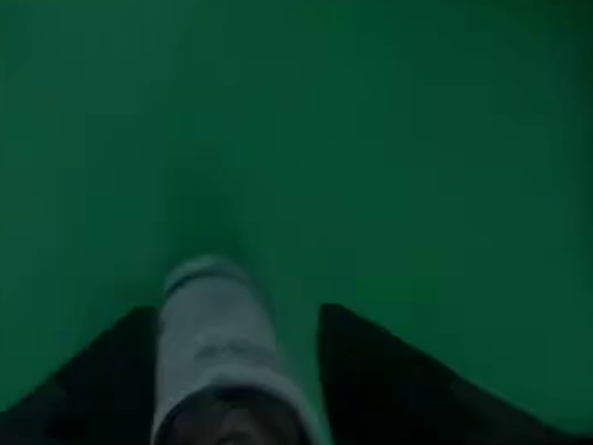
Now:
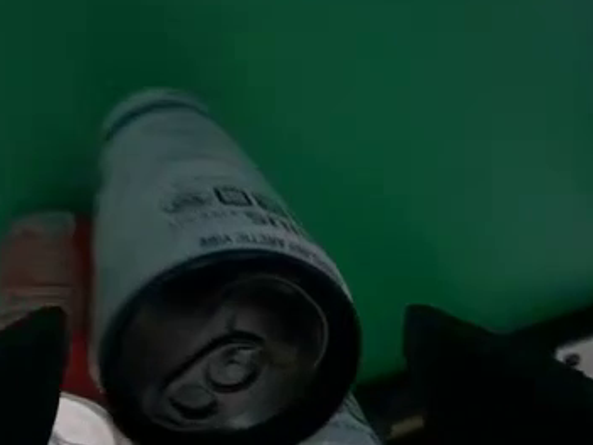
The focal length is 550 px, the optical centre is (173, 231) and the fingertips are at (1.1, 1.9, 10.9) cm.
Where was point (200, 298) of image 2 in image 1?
[217, 404]
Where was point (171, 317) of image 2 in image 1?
[200, 415]
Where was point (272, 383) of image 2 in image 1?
out of view
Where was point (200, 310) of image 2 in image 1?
[217, 411]
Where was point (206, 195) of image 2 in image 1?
[222, 347]
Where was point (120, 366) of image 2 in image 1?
out of view
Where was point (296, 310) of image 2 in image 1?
[274, 424]
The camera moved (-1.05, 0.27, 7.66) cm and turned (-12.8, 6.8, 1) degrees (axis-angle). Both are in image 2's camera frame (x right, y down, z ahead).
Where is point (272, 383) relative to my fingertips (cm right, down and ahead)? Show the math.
In image 1: out of view, so can't triangulate
Estimated depth: about 11.2 cm
Right of the camera = (x - centre x) * depth / focal length = (272 - 173) * 11.2 / 550 = 2.0 cm
Down from the camera = (y - centre y) * depth / focal length = (383 - 231) * 11.2 / 550 = 3.1 cm
From the fingertips = (right, down, depth) - fingertips = (2.0, 3.1, 11.2) - (1.1, 1.9, 10.9) = (0.9, 1.2, 0.3) cm
Between the fingers? maybe
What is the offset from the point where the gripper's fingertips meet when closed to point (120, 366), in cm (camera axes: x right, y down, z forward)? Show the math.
In image 1: out of view, so can't triangulate
Estimated depth: about 10.7 cm
Right of the camera = (x - centre x) * depth / focal length = (120 - 173) * 10.7 / 550 = -1.0 cm
Down from the camera = (y - centre y) * depth / focal length = (366 - 231) * 10.7 / 550 = 2.6 cm
From the fingertips = (right, down, depth) - fingertips = (-1.0, 2.6, 10.7) - (1.1, 1.9, 10.9) = (-2.1, 0.7, -0.2) cm
Between the fingers? maybe
